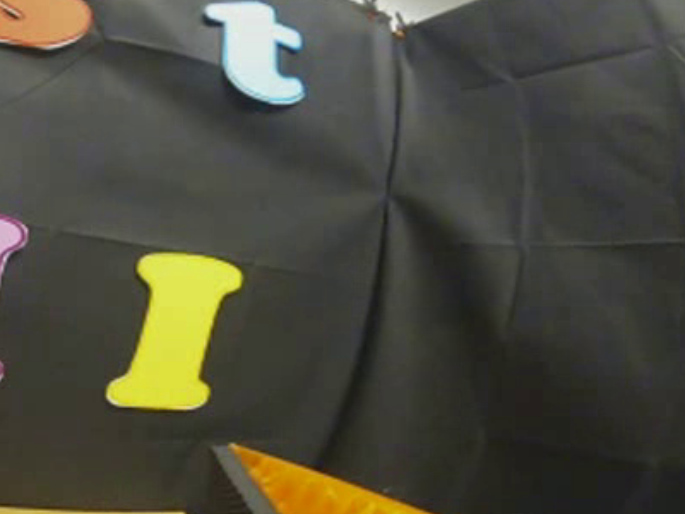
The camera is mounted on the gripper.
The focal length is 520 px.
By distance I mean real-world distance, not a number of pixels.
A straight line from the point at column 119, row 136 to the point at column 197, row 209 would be 17.2cm long.
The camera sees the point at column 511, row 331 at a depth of 82.7cm.
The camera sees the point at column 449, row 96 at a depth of 100.1cm.
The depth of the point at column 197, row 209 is 76.1cm.
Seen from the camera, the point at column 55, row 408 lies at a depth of 63.0cm.
